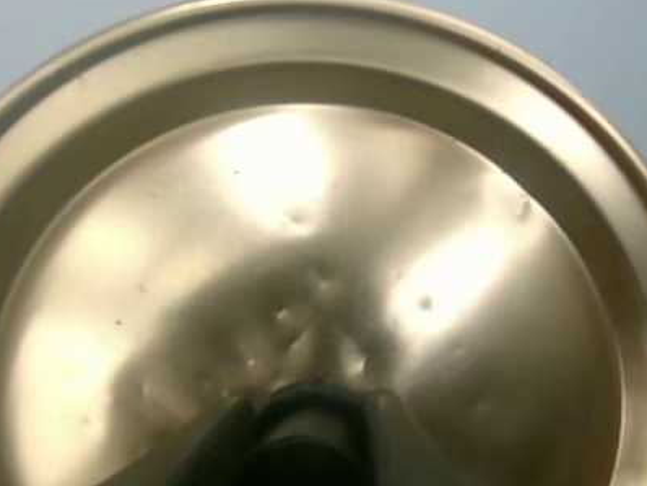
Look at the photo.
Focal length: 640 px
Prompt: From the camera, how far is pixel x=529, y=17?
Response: About 41.5 cm

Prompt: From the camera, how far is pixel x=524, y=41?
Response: About 41.6 cm

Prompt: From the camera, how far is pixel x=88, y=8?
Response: About 33.8 cm

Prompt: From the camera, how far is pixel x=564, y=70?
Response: About 43.0 cm

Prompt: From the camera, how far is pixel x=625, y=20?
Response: About 43.8 cm

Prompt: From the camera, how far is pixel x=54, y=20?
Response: About 33.5 cm

